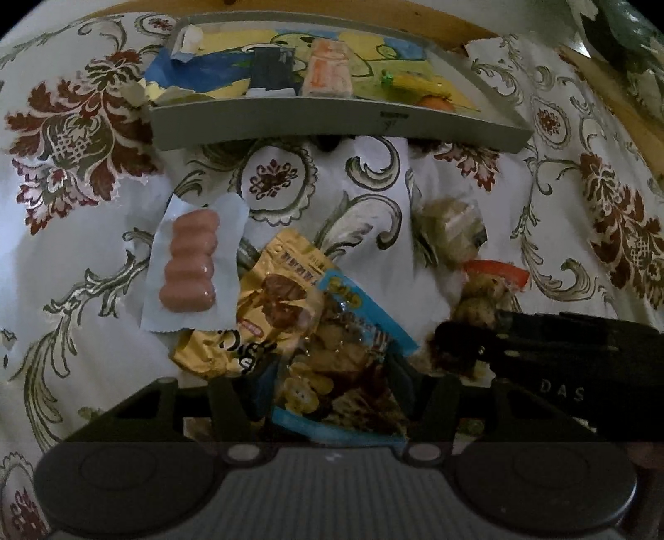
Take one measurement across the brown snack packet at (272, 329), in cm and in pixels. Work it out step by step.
Actual size ≈ 4.2 cm
Edge pixels: (238, 298), (293, 349)
Size in pixels = √((293 - 238)² + (349 - 298)²) = 75 px
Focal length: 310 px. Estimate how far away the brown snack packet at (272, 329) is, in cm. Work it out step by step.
Distance = focal length × actual size / size in pixels = 310 × 4.2 / 75 = 17.4 cm
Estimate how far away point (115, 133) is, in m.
0.18
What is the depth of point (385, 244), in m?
0.20
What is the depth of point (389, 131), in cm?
21.5
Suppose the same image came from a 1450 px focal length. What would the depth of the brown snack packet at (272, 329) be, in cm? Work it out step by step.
Distance = focal length × actual size / size in pixels = 1450 × 4.2 / 75 = 81.2 cm
